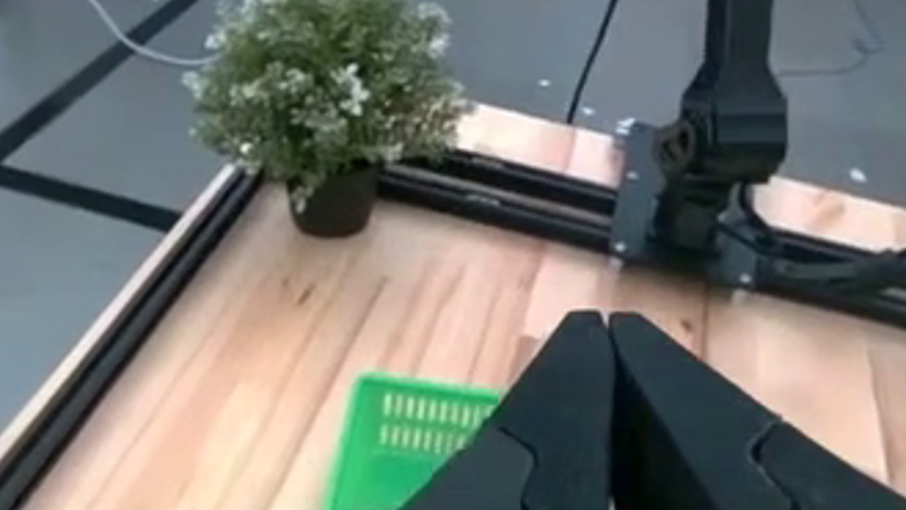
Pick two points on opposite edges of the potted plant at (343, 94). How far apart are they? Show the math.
Real size: about 15.7 cm
Edges: (242, 3), (411, 156)
Size in pixels = sqrt((411 - 242)^2 + (156 - 3)^2) = 228 px
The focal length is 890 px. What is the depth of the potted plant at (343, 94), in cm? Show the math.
Distance from the camera = focal length * real size / size in pixels = 890 * 15.7 / 228 = 61.3 cm
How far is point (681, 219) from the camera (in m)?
0.744
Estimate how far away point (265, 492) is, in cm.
54.3
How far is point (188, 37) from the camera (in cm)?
257.5
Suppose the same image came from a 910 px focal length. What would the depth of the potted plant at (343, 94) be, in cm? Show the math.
Distance from the camera = focal length * real size / size in pixels = 910 * 15.7 / 228 = 62.7 cm
